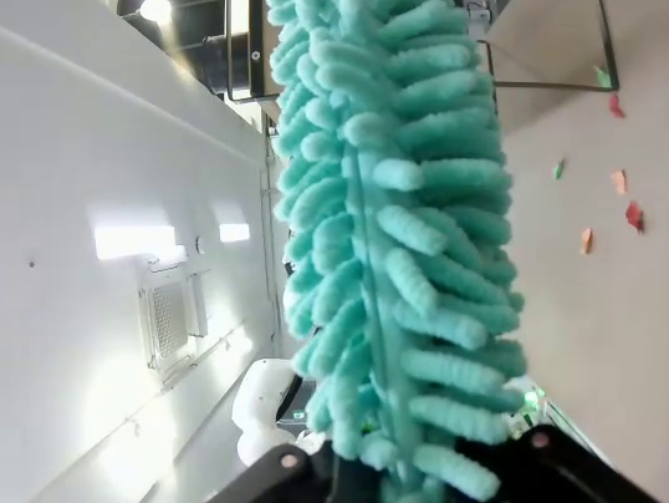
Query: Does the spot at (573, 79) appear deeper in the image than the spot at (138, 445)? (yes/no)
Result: no
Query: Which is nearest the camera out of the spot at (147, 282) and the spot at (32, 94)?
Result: the spot at (32, 94)
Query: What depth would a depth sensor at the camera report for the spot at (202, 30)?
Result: 4.71 meters
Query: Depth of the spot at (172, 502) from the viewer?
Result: 2.96 meters
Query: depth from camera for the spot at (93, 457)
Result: 2.20 meters
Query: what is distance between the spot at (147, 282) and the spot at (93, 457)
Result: 1.29 meters
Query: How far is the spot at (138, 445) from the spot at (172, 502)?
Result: 0.69 meters
